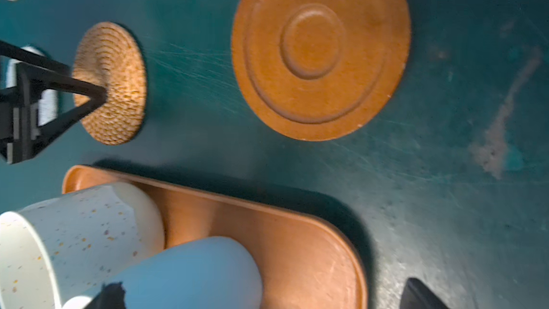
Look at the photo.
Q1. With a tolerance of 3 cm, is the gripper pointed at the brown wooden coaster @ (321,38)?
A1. No

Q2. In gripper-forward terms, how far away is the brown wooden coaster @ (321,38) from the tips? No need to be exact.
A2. 13 cm from the fingertips.

